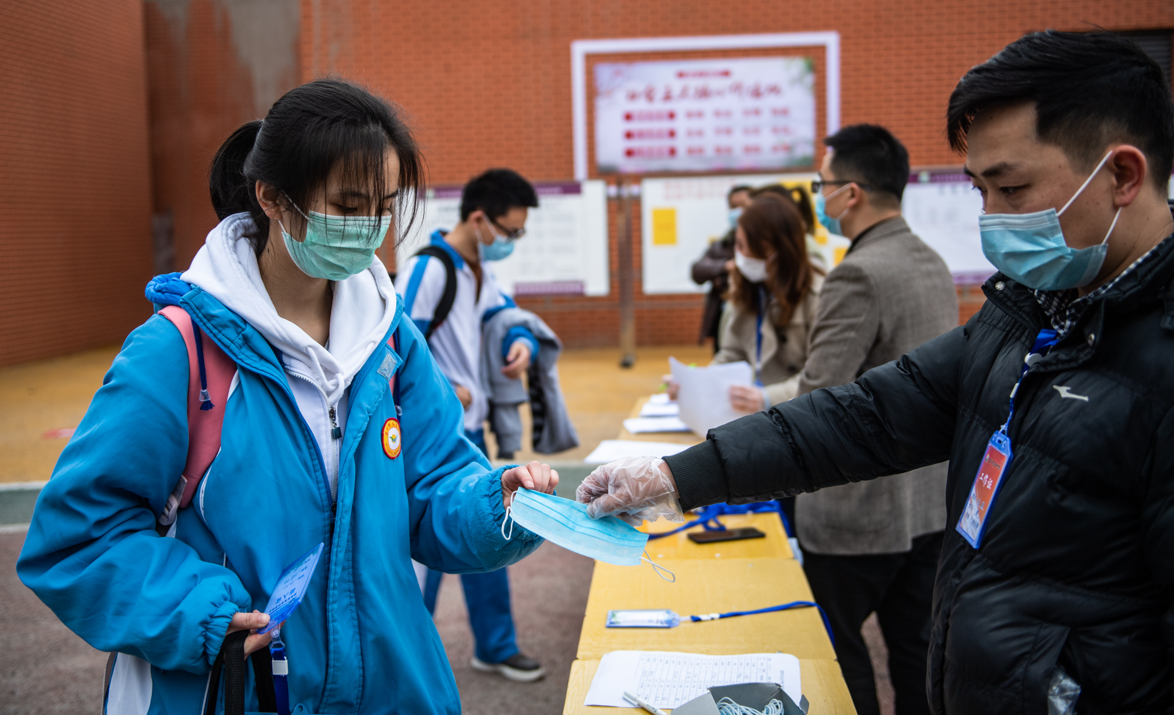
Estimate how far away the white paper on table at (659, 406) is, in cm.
444.5
